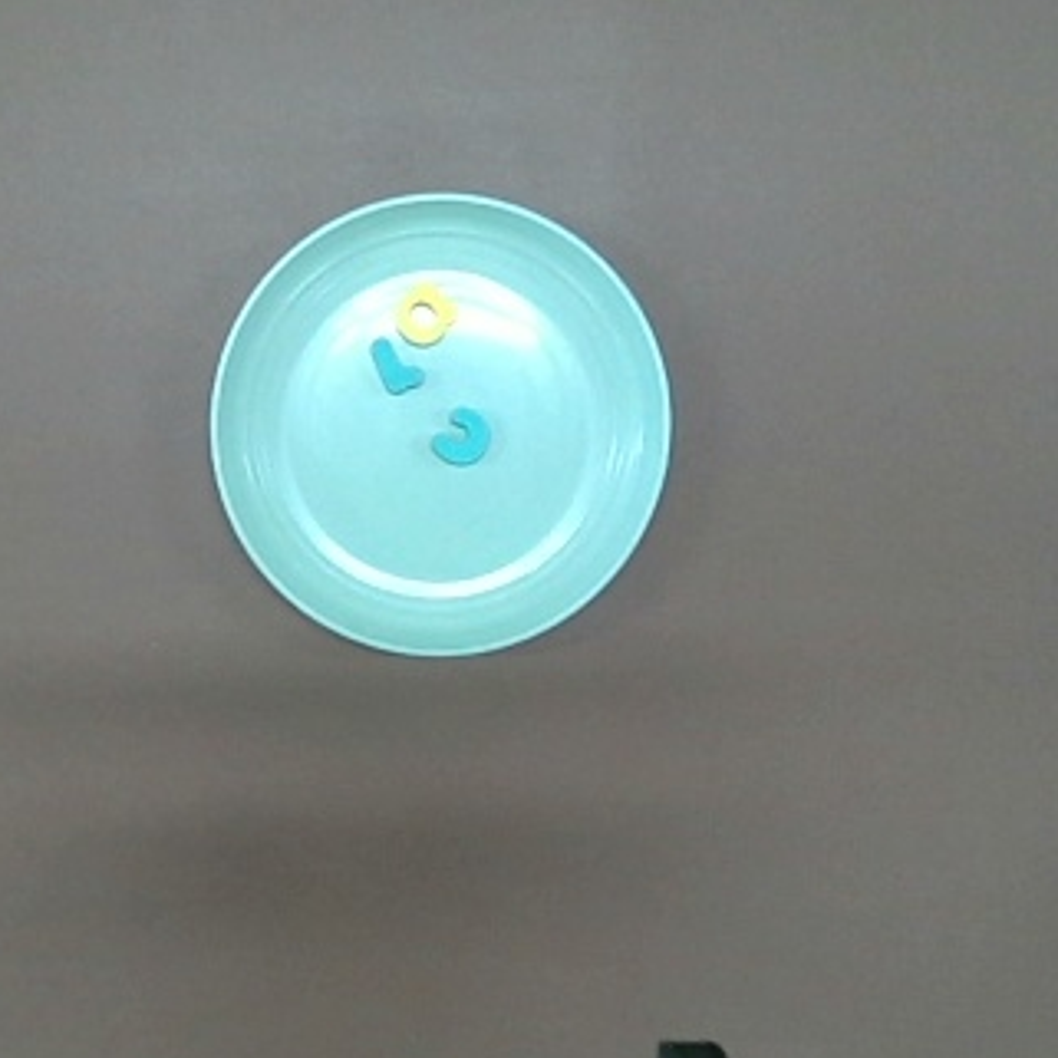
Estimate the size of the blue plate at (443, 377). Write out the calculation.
Physical span ≈ 19.6 cm
Edge pixels: (441, 196), (441, 654)
Span in pixels = 654 - 196 = 458 px
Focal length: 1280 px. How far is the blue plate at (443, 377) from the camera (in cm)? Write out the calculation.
Distance = focal length × physical span / span in pixels = 1280 × 19.6 / 458 = 54.8 cm
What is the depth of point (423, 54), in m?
0.548
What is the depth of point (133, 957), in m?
0.609
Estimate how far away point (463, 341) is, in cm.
55.8
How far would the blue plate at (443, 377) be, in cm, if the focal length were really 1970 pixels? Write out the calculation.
Distance = focal length × physical span / span in pixels = 1970 × 19.6 / 458 = 84.3 cm
